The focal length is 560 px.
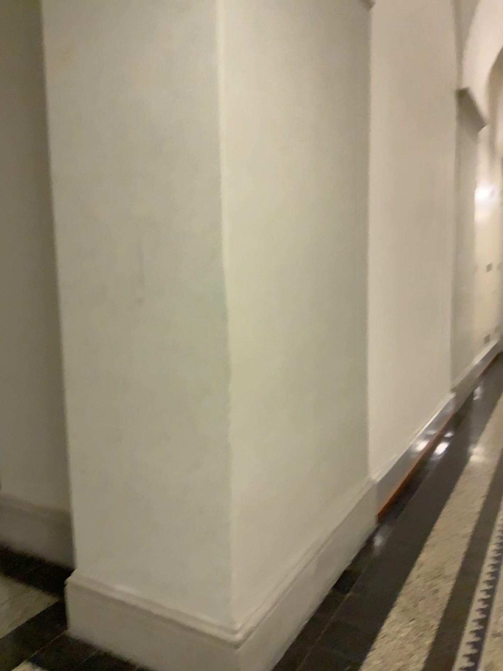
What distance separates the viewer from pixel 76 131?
6.57 ft

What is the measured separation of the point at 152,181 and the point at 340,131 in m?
1.16

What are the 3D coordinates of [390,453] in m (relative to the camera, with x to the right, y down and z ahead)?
(0.92, 0.82, 3.65)

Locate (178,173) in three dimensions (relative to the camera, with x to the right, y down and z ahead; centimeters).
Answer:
(-23, -50, 181)

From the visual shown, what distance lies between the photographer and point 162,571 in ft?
6.68

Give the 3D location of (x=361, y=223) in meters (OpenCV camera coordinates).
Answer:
(0.57, -0.54, 2.87)

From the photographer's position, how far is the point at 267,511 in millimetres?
2102

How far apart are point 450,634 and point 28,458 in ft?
7.06

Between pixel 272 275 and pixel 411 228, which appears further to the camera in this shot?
pixel 411 228

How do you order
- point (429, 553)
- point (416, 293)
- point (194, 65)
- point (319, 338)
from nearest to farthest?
1. point (194, 65)
2. point (319, 338)
3. point (429, 553)
4. point (416, 293)

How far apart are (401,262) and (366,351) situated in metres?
0.60

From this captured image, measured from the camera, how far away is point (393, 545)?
3.00m

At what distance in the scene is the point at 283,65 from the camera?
6.45 feet

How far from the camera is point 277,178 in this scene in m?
1.94

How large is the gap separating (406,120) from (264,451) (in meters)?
2.31

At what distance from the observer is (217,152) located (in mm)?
1724

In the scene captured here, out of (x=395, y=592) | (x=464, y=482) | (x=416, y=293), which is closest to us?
(x=395, y=592)

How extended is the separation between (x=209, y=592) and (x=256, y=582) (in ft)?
0.74

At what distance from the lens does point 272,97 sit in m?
1.90

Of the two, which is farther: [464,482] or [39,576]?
[464,482]

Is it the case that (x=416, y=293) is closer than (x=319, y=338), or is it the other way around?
(x=319, y=338)

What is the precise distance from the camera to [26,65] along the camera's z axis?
2682mm

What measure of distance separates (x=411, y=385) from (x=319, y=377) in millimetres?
2081
